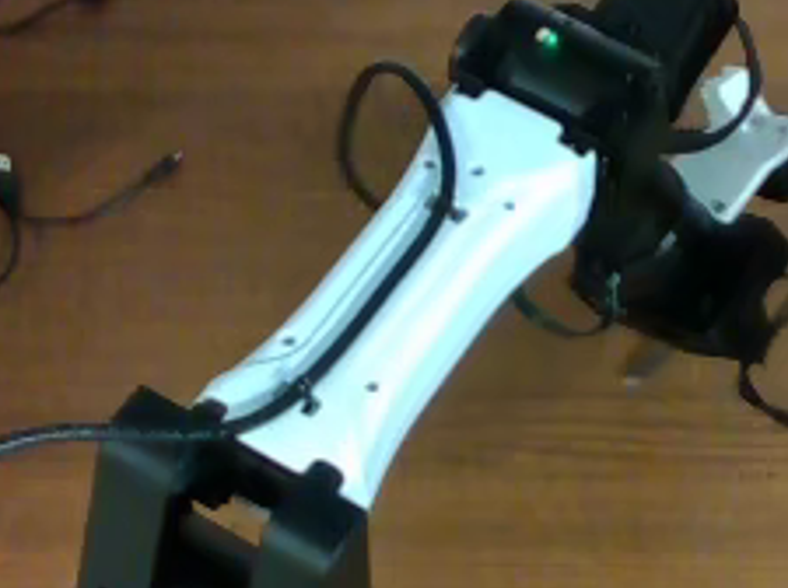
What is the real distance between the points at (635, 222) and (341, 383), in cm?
22.5
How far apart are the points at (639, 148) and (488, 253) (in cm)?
9.3
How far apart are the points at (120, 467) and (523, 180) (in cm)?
18.0
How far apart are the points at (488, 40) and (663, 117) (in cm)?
7.8
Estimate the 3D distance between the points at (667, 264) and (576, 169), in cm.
15.1
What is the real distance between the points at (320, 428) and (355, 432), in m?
0.012
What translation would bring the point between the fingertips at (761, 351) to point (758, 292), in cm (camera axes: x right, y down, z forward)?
-0.8, -2.9, -3.8
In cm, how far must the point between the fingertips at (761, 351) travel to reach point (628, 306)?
10.3
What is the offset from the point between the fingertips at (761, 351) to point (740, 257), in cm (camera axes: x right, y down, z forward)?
-2.5, -4.1, -9.5
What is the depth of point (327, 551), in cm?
50.5
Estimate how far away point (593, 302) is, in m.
0.798
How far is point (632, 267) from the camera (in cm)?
73.6
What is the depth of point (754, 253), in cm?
74.2
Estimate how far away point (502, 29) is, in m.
0.624
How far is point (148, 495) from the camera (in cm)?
52.5
